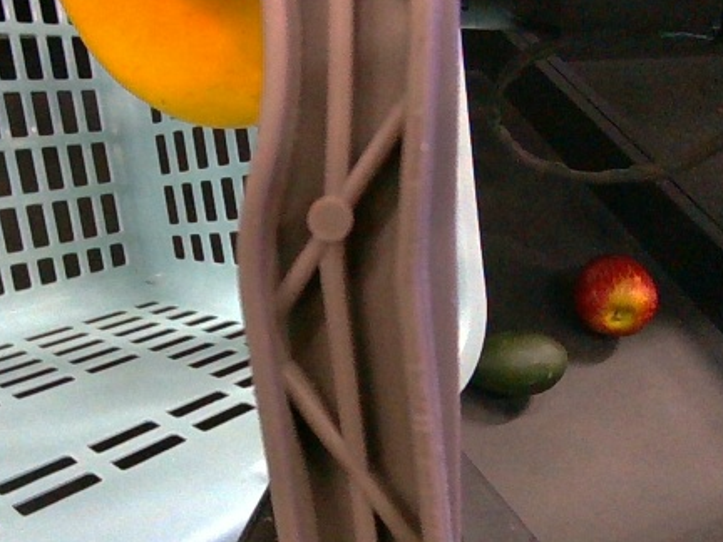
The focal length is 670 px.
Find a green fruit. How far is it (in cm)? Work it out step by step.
Pixel: (521, 363)
Endpoints: (511, 397), (532, 334)
Size in the image = sqrt((532 - 511)**2 + (397 - 334)**2) = 66 px
Actual size ~ 6.3 cm
Depth = focal length * actual size / size in the image = 670 * 6.3 / 66 = 64.0 cm
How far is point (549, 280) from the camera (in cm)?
74.2
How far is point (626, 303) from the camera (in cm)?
67.7
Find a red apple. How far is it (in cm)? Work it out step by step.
Pixel: (616, 295)
Endpoints: (574, 296), (658, 296)
Size in the image = 658 - 574 = 84 px
Actual size ~ 8.2 cm
Depth = focal length * actual size / size in the image = 670 * 8.2 / 84 = 65.4 cm
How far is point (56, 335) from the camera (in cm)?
32.6
